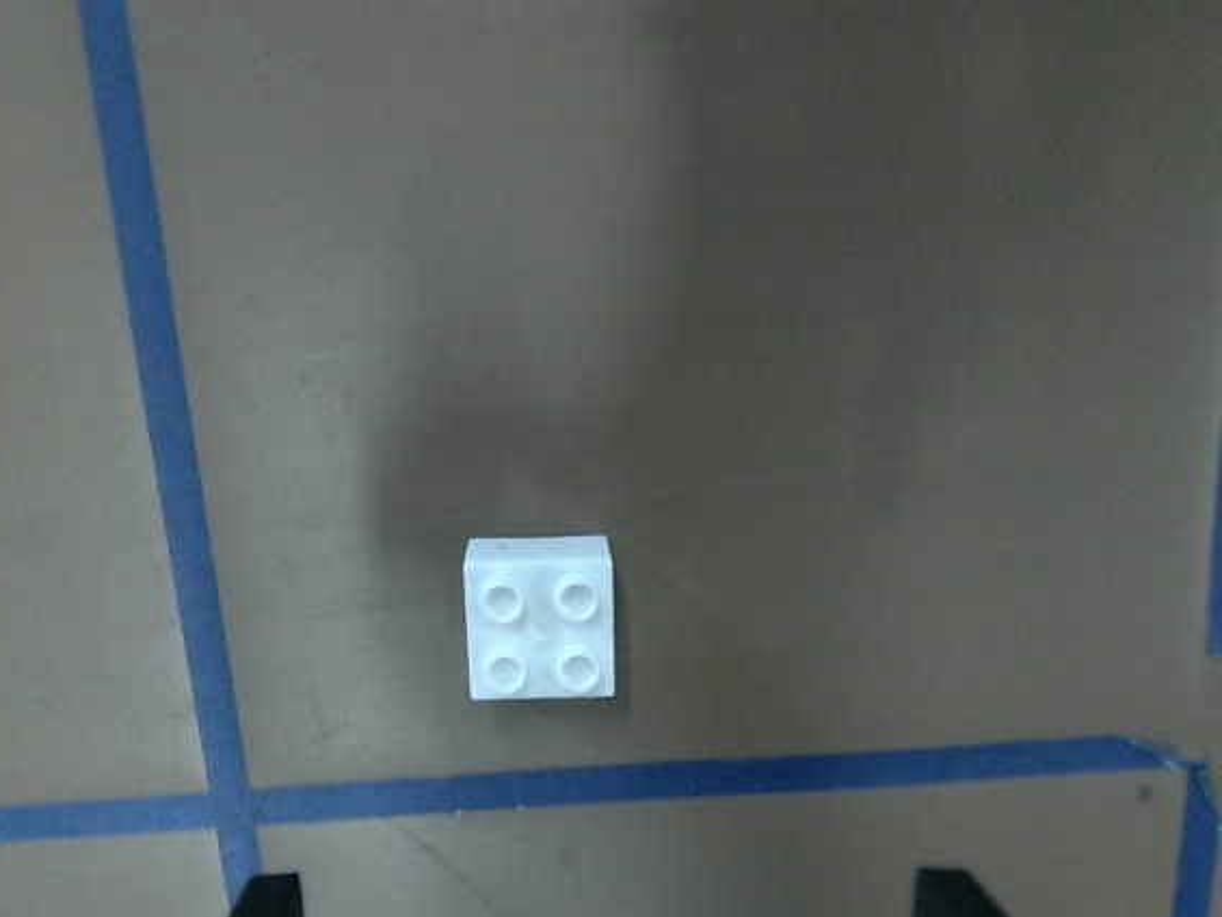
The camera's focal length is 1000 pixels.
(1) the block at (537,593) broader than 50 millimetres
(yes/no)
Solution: No.
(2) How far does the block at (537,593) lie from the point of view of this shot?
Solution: 216 millimetres.
